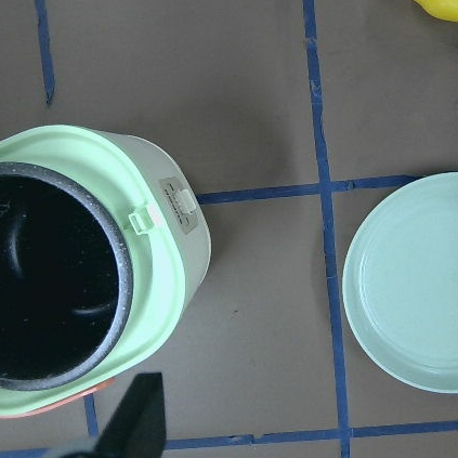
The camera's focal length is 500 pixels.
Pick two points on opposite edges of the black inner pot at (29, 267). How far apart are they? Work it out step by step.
Actual span ≈ 13.9 cm
Opposite edges: (29, 165), (29, 389)
Span in the image = 389 - 165 = 224 px
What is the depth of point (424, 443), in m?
0.485
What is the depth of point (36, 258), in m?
0.408
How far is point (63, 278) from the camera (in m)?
0.415
